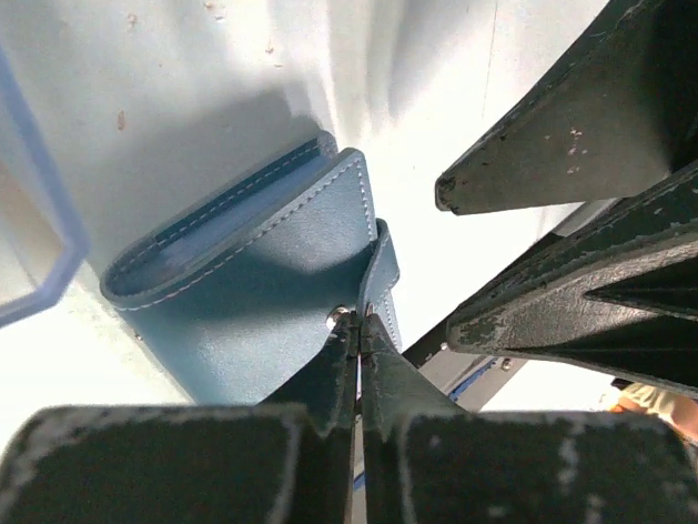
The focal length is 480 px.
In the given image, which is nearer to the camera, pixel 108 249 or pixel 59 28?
pixel 59 28

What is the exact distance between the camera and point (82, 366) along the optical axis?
0.417 feet

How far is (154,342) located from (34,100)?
0.191 ft

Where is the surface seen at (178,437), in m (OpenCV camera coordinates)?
(-0.012, 0.012, 0.033)

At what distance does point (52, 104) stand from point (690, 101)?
158 mm

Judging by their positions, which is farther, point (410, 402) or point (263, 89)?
point (263, 89)

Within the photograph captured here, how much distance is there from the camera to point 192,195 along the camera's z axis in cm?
12.5

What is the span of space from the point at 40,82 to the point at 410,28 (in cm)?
10.3

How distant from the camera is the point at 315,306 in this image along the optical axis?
0.150 meters

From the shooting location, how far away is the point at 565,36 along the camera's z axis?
0.210 meters

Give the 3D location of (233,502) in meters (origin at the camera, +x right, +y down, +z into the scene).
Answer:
(-0.007, 0.015, 0.030)

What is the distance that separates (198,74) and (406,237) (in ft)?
0.364

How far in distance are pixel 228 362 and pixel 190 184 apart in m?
0.050

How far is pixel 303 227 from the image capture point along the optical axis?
0.440 feet

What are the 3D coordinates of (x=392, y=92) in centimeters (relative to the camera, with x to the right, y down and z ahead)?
(1.4, -5.5, 15.6)

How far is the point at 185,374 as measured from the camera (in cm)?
12.9

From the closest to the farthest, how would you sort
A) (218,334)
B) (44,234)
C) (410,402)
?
(410,402) < (44,234) < (218,334)

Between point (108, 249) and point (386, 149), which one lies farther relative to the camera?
point (386, 149)

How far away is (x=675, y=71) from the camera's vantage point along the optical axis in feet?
0.405

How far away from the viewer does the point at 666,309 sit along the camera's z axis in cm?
9.2

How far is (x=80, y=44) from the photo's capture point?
9.4 cm

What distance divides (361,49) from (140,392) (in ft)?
0.395

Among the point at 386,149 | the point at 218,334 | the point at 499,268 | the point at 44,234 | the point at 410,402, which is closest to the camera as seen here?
the point at 410,402
